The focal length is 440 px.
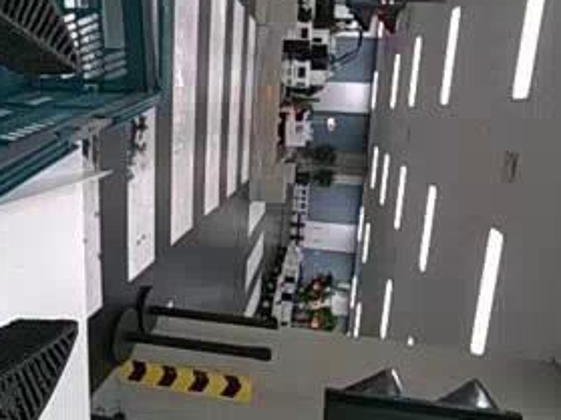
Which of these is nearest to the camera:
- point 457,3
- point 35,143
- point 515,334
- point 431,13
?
point 35,143

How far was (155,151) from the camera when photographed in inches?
110.15

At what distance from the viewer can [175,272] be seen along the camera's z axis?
3.466 meters

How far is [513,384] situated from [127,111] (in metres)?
3.008

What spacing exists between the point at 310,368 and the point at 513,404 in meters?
1.119

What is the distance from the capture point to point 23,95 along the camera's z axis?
1.418 ft

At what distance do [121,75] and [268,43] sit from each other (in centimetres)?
672.8

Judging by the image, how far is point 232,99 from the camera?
485.5 cm

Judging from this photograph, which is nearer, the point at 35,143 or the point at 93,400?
the point at 35,143

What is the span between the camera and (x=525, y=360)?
9.894 feet

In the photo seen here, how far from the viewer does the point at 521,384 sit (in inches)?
107.72

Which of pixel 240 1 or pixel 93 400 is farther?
pixel 240 1

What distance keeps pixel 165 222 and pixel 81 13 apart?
108.40 inches

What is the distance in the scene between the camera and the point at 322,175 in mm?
12707

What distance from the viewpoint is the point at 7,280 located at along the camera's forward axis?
459mm

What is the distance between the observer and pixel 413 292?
7.003m

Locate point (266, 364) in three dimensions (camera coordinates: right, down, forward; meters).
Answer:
(-0.096, 0.963, 2.741)

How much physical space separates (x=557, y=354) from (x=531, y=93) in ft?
6.515

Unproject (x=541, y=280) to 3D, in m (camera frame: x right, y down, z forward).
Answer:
(1.845, 0.498, 3.276)

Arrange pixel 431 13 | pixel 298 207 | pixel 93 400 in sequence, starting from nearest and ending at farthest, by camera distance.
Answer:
pixel 93 400
pixel 431 13
pixel 298 207

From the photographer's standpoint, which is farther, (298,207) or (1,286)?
(298,207)

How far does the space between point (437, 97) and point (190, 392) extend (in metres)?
5.618

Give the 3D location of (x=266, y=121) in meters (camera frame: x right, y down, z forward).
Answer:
(-0.246, -1.436, 7.030)
